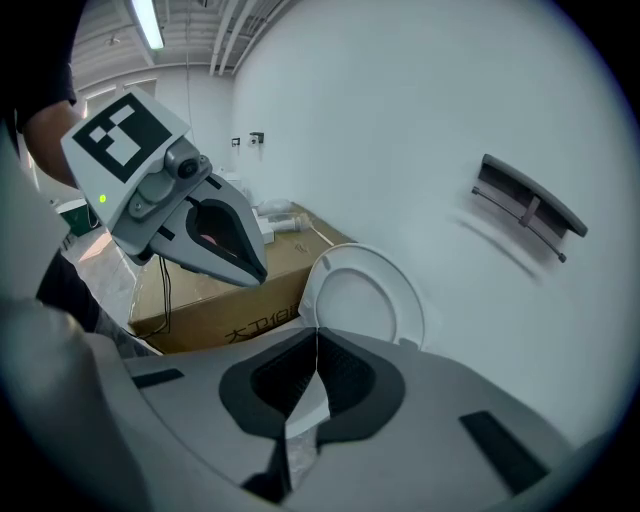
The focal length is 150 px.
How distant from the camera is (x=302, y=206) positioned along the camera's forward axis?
928mm

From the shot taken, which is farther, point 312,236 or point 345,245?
point 312,236

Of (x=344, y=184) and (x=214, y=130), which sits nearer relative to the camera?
(x=344, y=184)

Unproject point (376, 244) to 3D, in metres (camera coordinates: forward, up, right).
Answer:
(0.588, 0.044, 0.234)

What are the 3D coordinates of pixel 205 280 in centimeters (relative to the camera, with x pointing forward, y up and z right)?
(38.1, -7.3, -33.1)

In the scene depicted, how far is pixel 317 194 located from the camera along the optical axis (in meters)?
0.79

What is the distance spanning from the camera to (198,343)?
0.38 meters

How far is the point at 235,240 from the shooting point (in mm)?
143

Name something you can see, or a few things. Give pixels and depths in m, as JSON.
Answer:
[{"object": "lid", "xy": [362, 299], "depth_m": 0.366}]

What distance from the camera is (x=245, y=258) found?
142 millimetres

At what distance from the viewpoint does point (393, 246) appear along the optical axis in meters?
0.53

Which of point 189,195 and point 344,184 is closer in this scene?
point 189,195

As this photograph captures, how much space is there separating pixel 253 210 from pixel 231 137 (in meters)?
2.82

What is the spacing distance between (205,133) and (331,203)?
3.46 metres

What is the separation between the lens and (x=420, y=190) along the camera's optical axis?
0.40 metres

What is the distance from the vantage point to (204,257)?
0.354 ft

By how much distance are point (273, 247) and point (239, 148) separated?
88.35 inches

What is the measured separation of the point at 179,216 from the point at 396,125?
2.035ft
